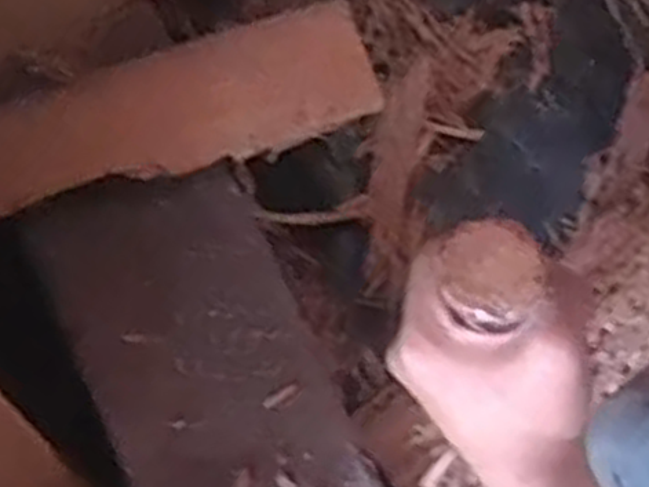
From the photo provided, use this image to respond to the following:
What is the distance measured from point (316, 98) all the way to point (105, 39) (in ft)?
0.415

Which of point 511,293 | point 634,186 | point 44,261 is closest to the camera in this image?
point 511,293

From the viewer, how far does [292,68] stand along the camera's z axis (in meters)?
0.566

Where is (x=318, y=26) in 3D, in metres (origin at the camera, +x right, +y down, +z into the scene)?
(-0.003, -0.113, 0.570)

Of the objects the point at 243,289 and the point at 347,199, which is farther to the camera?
the point at 347,199

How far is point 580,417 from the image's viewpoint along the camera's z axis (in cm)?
38.7

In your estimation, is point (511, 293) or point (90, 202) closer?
point (511, 293)

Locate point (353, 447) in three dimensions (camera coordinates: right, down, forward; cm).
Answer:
(1.5, 10.4, 52.7)

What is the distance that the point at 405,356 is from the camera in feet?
1.337

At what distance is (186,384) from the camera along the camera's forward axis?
53.4 cm

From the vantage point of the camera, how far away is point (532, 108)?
0.649m

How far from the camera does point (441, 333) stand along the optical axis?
1.308 feet

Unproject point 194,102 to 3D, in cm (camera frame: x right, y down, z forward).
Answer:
(-6.8, -7.3, 56.2)

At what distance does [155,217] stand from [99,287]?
0.152 ft

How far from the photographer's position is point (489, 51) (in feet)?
2.155

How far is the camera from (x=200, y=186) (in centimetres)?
55.6

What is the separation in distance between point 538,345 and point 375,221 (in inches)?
9.73

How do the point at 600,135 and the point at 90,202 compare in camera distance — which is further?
the point at 600,135

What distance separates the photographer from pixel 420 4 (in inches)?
26.36

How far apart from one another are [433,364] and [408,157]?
26.0cm

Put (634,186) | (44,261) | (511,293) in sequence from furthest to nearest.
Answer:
(634,186) → (44,261) → (511,293)

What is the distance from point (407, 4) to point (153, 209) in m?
0.225
